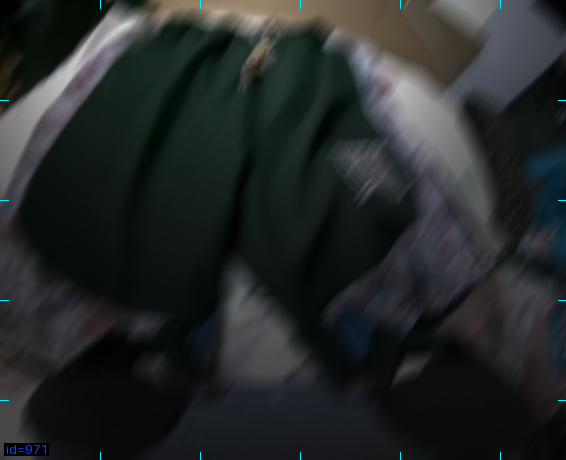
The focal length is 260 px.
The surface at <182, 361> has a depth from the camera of 7.1 cm.
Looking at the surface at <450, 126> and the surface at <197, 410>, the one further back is the surface at <450, 126>.
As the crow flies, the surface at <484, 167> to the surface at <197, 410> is 53.9 cm.
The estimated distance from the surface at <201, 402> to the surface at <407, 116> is 44.4 cm.
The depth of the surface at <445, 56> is 38.1 cm.
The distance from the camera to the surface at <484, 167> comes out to 36.1 cm.
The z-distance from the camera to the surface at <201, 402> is 5.3 cm.
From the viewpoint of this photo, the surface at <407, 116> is 34.7 cm away.
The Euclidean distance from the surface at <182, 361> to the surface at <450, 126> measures 53.3 cm.
